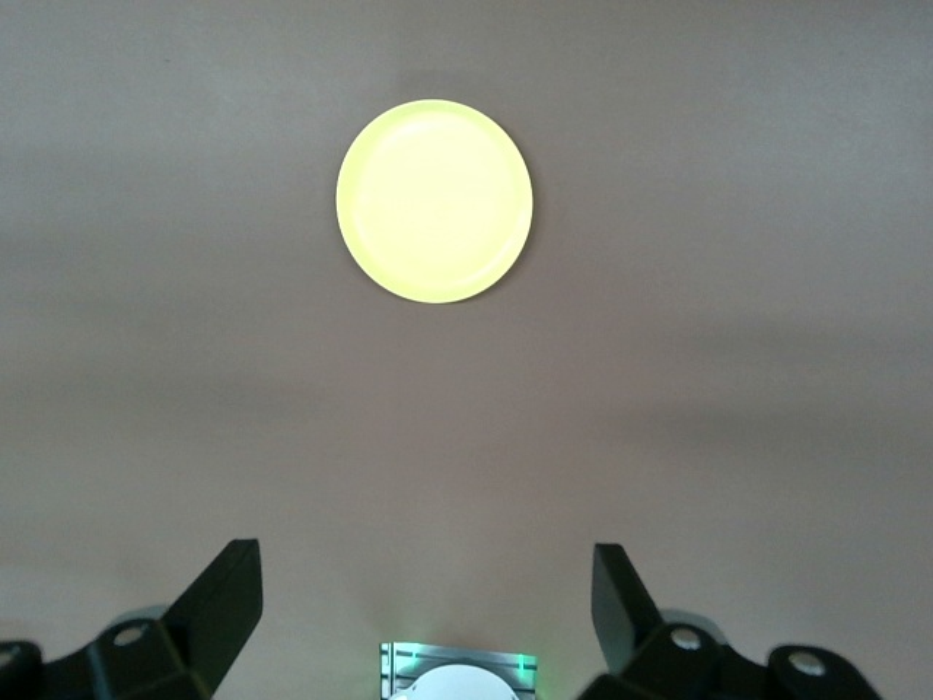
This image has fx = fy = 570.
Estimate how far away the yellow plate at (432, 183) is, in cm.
52.5
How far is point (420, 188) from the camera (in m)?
0.539
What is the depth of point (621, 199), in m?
0.529
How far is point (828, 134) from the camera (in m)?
0.498
